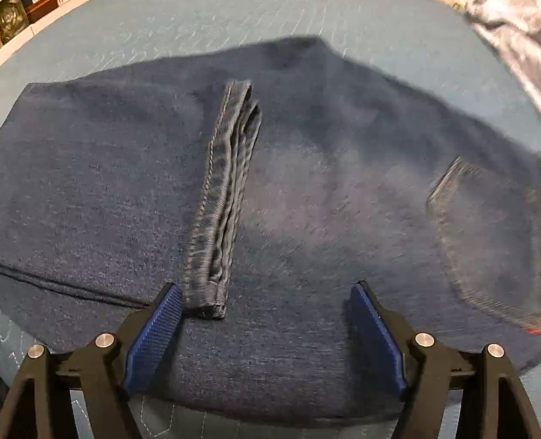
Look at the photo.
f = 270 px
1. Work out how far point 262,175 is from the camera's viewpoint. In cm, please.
16.7 centimetres or so.
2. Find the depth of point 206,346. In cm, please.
Roughly 11.9 centimetres from the viewpoint.
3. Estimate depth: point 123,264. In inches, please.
I'd estimate 5.2 inches.
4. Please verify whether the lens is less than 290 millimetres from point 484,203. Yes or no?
Yes
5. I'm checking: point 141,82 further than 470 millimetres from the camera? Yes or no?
No
